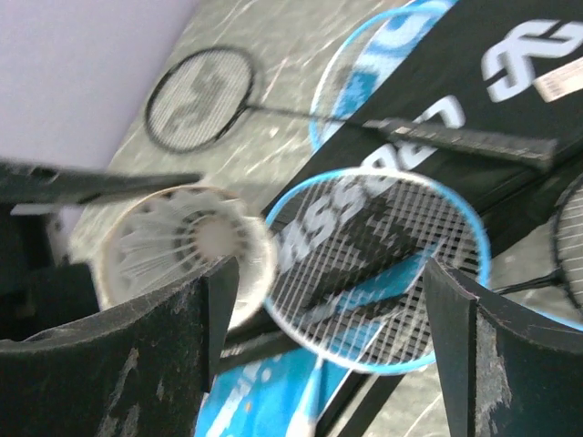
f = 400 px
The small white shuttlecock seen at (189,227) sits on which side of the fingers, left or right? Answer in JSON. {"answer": "left"}
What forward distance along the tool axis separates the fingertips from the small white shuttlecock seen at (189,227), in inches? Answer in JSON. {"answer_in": 1.3}
